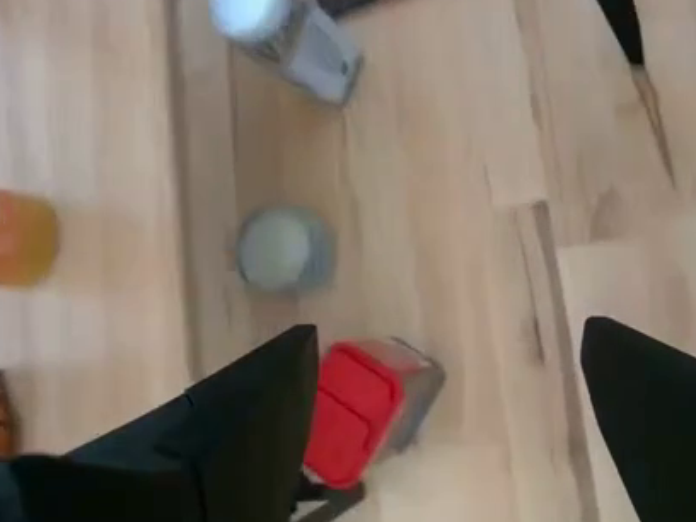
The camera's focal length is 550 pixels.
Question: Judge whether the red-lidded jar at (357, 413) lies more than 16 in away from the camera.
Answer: no

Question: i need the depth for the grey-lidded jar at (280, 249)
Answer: roughly 35.9 cm

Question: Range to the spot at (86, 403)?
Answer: roughly 26.1 cm

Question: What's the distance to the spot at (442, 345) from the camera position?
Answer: roughly 34.0 cm

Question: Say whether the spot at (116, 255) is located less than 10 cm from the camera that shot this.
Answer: no

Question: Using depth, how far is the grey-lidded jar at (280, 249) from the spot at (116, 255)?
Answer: roughly 11.5 cm

